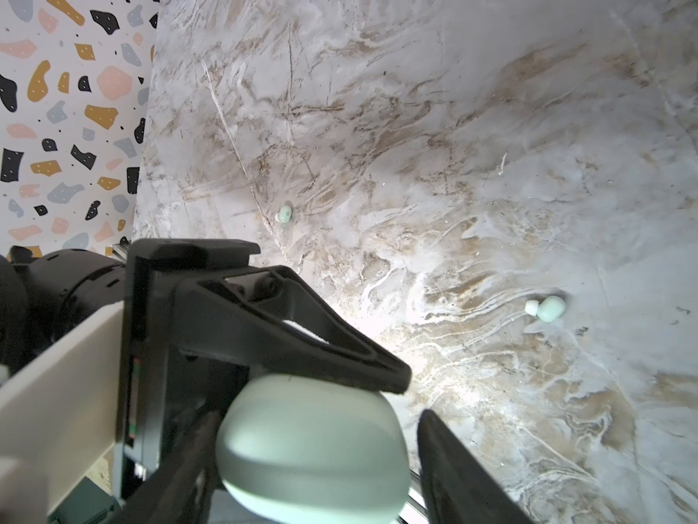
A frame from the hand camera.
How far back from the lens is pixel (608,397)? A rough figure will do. Looking through the camera, pixel (608,397) is about 256 mm away.
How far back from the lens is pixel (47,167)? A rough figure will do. Looking through the camera, pixel (47,167) is about 482 mm away.
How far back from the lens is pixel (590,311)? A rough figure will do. Looking through the camera, pixel (590,311) is about 257 mm away.
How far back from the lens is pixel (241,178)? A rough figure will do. Looking through the camera, pixel (241,178) is about 424 mm away.
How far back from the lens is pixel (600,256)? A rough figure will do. Looking through the camera, pixel (600,256) is about 252 mm away.
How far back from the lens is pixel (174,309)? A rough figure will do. Looking through the camera, pixel (174,309) is about 92 mm away.
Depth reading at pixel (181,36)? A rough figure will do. Pixel (181,36) lies at roughly 469 mm from the camera.
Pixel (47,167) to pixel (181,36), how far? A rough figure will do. Measured in 3D, the distance from pixel (47,167) to pixel (181,36) is 334 mm.
